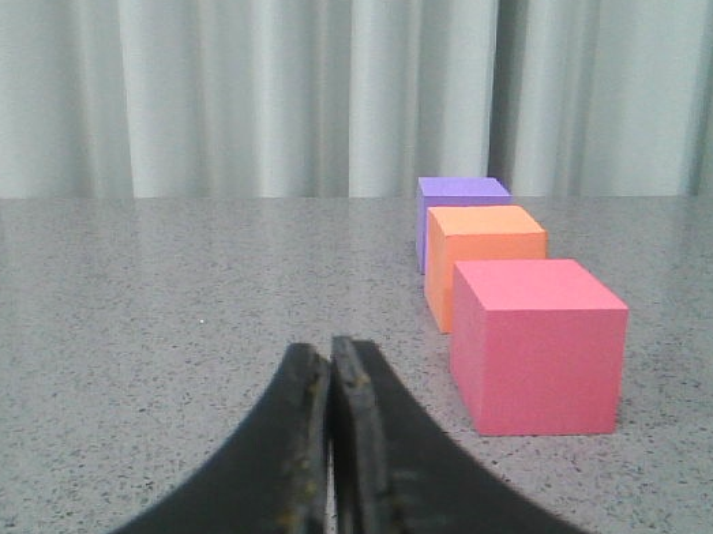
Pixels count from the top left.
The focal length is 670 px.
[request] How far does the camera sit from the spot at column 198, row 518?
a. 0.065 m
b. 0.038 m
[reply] a
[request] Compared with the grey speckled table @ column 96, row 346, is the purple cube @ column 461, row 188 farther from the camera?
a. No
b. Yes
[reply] b
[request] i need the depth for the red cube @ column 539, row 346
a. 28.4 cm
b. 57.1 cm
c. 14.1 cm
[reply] a
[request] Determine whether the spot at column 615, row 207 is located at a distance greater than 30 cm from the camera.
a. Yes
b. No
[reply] a
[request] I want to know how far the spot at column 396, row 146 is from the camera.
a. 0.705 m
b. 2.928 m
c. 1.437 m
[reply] a
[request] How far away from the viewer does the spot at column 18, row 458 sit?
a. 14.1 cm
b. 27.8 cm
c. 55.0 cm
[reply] b
